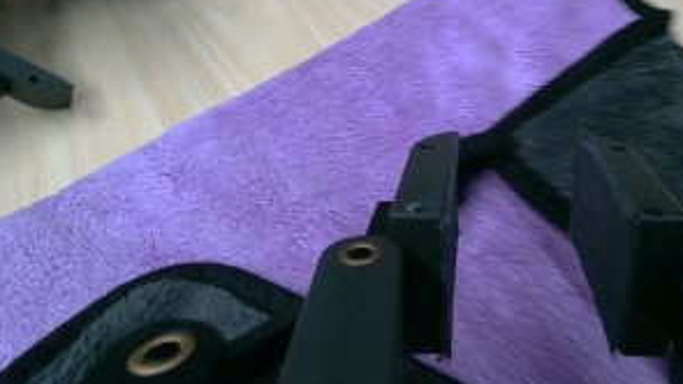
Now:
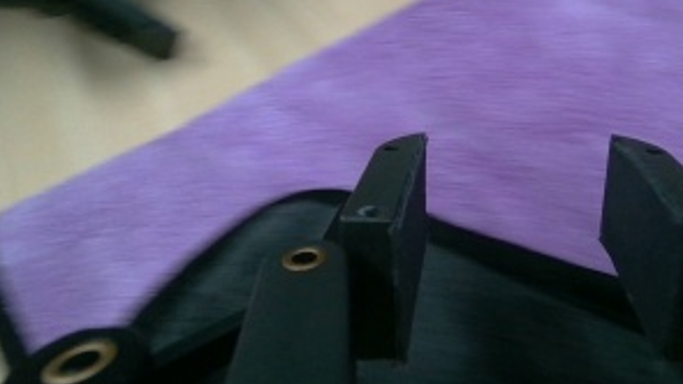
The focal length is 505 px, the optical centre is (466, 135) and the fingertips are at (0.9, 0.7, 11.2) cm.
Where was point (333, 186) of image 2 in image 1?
[209, 259]
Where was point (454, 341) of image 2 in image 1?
out of view
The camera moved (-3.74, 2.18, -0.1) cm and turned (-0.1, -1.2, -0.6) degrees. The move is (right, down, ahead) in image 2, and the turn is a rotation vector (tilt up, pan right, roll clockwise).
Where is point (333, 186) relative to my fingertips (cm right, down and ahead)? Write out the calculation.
Match in image 1: (209, 259)
Lens distortion: small
Without the rotation = (209, 259) rotated by (0.1, 1.2, 0.6) degrees = (221, 254)
Parallax in x = 221 − 333 = -112 px
Pixels from centre = 221 − 466 = -245 px
Depth = (focal length × move right − pixels from centre × move ahead) / parallax = (505 × (-3.74) − (-245) × (-0.1)) / (-112) = (-1888.7 − 24.5) / (-112) = -1913.2 / (-112) = 17.1 cm
Right of the camera = (x − centre x) × depth / focal length = (333 − 466) × 17.1 / 505 = -4.5 cm
Down from the camera = (y − centre y) × depth / focal length = (186 − 135) × 17.1 / 505 = 1.7 cm
From the fingertips = (right, down, depth) − fingertips = (-4.5, 1.7, 17.1) − (0.9, 0.7, 11.2) = (-5.4, 1.0, 5.9) cm
Between the fingers? no
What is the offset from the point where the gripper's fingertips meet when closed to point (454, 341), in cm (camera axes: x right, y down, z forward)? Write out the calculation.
Match in image 1: out of view, so can't triangulate
Depth ≈ 11.6 cm
Right of the camera = (x − centre x) × depth / focal length = (454 − 466) × 11.6 / 505 = -0.3 cm
Down from the camera = (y − centre y) × depth / focal length = (341 − 135) × 11.6 / 505 = 4.7 cm
From the fingertips = (right, down, depth) − fingertips = (-0.3, 4.7, 11.6) − (0.9, 0.7, 11.2) = (-1.2, 4.0, 0.4) cm
Between the fingers? no
